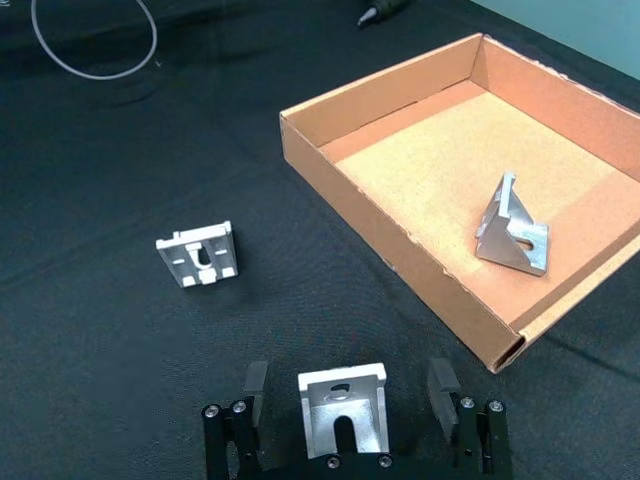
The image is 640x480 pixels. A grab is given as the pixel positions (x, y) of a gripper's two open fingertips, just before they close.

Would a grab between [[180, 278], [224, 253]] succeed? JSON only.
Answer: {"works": false, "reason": "too_narrow"}

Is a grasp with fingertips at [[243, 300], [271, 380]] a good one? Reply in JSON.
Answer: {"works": false, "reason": "misses"}

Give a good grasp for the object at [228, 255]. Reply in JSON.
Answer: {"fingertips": [[134, 285], [274, 253]]}

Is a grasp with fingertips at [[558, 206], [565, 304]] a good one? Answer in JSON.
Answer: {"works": false, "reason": "misses"}

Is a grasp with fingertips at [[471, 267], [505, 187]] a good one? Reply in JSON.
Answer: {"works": true}

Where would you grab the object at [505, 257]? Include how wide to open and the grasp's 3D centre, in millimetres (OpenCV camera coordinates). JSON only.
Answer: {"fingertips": [[486, 284], [517, 183]], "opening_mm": 86, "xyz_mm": [110, -7, 235]}

